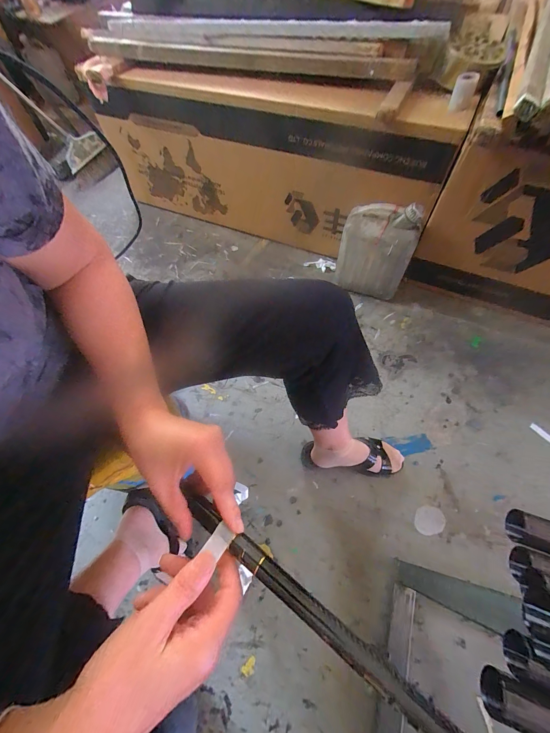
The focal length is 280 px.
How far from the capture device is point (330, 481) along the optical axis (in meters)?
0.691

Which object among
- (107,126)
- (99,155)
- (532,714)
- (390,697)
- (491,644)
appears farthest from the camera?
(99,155)

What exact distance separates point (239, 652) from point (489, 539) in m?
0.568

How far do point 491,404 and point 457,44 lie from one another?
2.741 ft

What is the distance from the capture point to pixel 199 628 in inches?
7.88

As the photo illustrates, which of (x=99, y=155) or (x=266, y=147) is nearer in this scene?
(x=266, y=147)

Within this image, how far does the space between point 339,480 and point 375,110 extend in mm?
878

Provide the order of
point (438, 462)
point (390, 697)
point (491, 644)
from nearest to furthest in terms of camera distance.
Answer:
point (390, 697) < point (491, 644) < point (438, 462)

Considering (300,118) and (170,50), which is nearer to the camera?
(300,118)

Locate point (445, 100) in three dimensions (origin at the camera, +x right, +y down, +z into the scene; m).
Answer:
(0.390, -0.609, 0.651)

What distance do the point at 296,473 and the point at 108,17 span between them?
141.0 centimetres

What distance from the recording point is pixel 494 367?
810 millimetres

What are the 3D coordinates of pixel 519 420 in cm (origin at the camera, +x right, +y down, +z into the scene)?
(62.6, 13.9, 72.8)

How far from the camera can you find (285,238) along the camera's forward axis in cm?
106.9

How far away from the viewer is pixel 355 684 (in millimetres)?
519

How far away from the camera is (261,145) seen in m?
0.845

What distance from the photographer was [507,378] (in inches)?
31.09

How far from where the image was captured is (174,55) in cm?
82.8

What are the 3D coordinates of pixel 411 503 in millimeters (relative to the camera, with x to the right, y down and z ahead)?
(317, 318, 660)

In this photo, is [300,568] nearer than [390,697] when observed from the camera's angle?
No

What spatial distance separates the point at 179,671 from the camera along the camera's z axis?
0.180 meters

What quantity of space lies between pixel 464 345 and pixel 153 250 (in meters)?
1.135

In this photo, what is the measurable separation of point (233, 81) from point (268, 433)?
975mm
